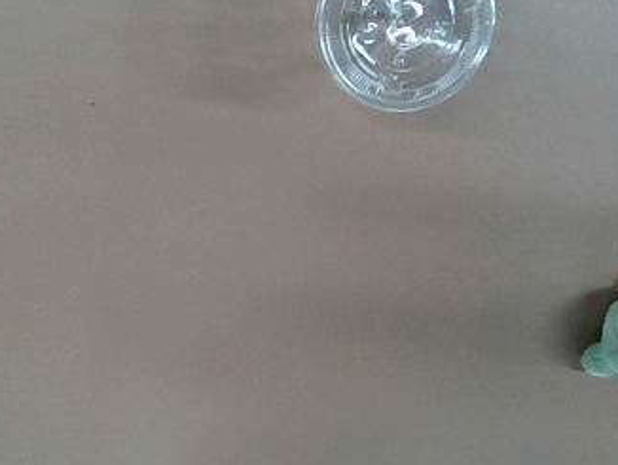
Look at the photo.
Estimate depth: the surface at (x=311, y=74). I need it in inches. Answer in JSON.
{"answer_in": 21.9}

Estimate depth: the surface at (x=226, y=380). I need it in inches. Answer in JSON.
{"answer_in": 24.7}

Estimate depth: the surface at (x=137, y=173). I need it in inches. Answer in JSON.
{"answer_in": 22.1}

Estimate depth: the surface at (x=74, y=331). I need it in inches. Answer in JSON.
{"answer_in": 23.5}

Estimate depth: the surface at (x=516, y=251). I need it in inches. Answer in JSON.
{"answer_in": 24.6}

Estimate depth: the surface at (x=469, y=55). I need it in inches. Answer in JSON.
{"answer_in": 16.7}

